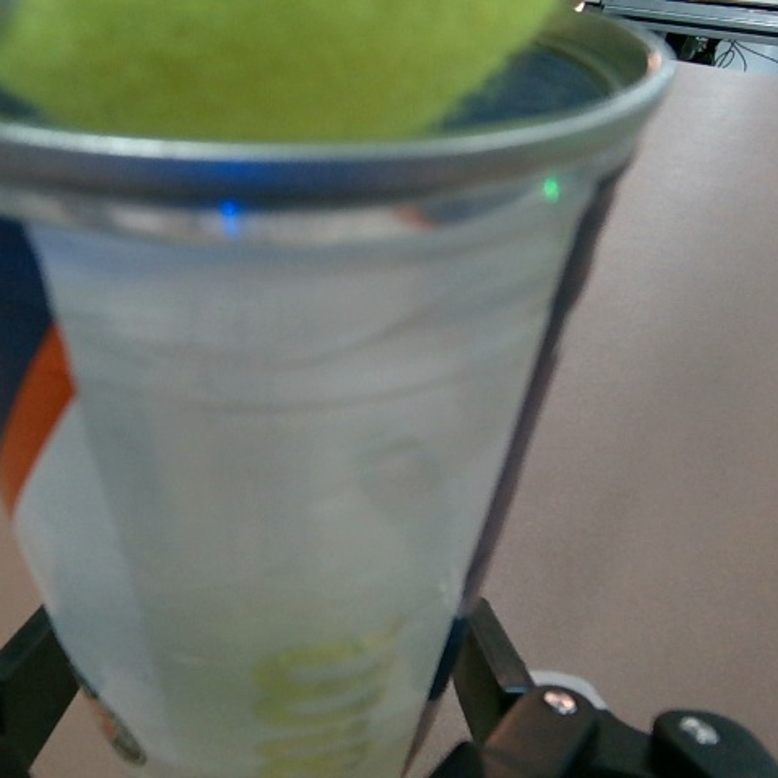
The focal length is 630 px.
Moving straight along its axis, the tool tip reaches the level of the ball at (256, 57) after 0.05 m.
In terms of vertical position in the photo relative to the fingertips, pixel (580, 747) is further down.
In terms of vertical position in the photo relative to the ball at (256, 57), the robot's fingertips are further down.
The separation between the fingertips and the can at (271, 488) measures 0.08 m.
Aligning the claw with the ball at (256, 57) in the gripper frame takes 0.01 m to the left and 0.16 m up.
